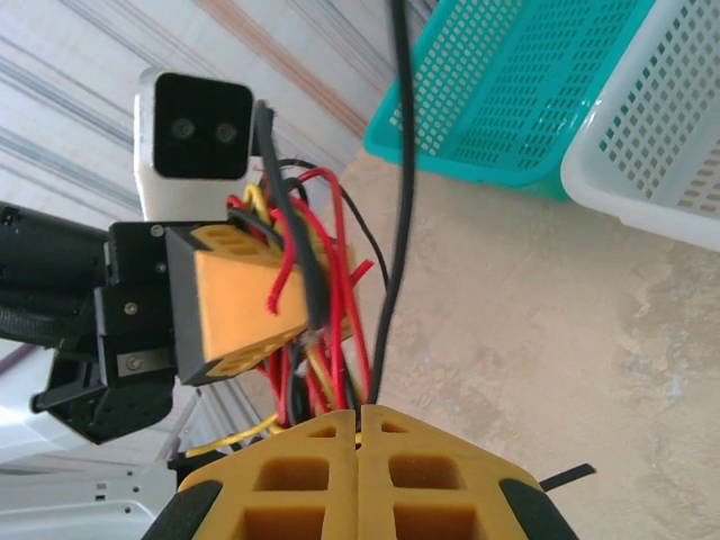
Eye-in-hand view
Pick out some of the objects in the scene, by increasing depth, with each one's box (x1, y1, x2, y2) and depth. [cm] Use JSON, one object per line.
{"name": "white plastic basket", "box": [561, 0, 720, 251], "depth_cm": 35.0}
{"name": "teal plastic basket", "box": [363, 0, 654, 198], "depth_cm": 54.8}

